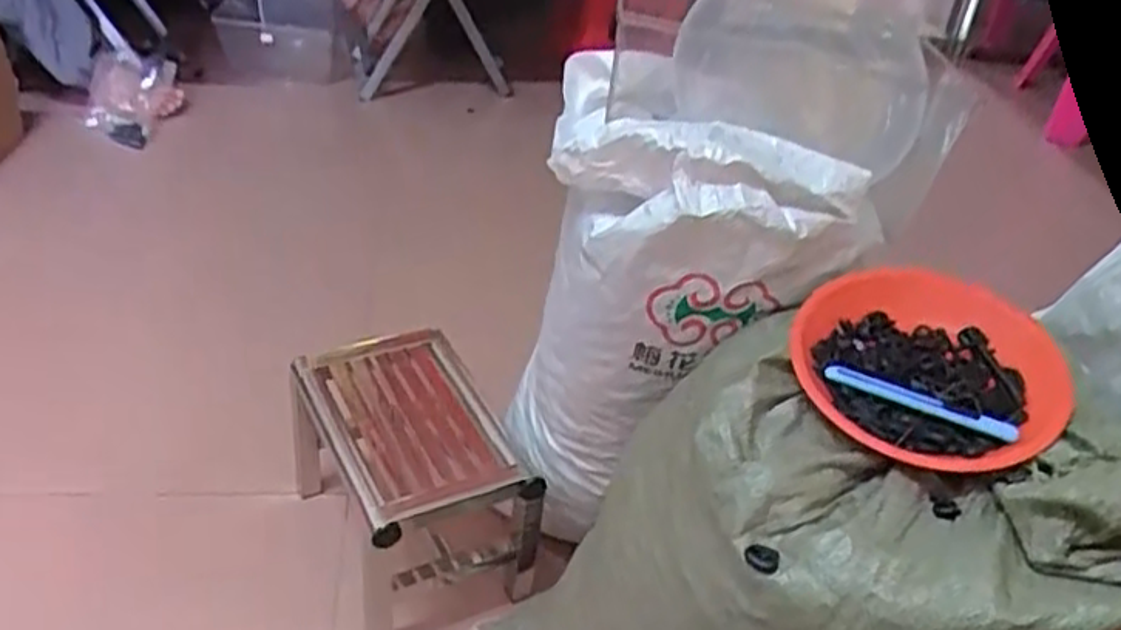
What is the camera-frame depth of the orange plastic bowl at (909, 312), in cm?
70.7
